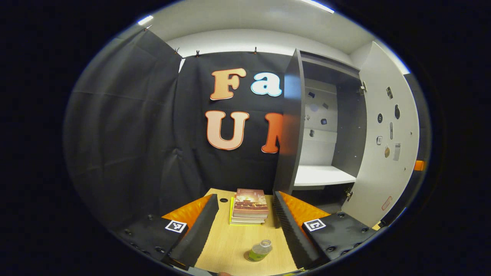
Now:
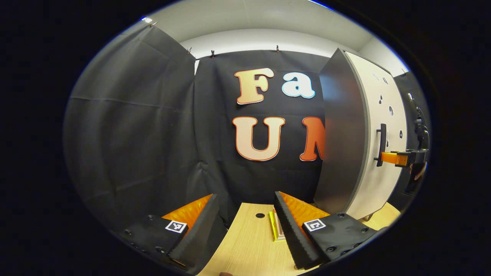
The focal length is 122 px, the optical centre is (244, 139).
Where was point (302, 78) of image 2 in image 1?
[272, 77]
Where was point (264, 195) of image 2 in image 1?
[229, 182]
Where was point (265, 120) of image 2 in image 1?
[232, 114]
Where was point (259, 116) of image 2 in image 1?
[228, 110]
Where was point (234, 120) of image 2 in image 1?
[207, 113]
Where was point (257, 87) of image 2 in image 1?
[229, 85]
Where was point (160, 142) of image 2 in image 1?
[144, 129]
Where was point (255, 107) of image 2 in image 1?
[225, 103]
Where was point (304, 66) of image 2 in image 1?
[276, 67]
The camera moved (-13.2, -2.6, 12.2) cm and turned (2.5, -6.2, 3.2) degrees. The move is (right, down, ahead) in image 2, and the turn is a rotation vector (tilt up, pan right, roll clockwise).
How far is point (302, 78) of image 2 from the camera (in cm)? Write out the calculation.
Same point in image 1: (272, 77)
Lens distortion: too large to triangulate
Estimated depth: about 70.0 cm
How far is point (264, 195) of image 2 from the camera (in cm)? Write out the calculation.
Same point in image 1: (229, 182)
Lens distortion: too large to triangulate
Estimated depth: about 76.9 cm
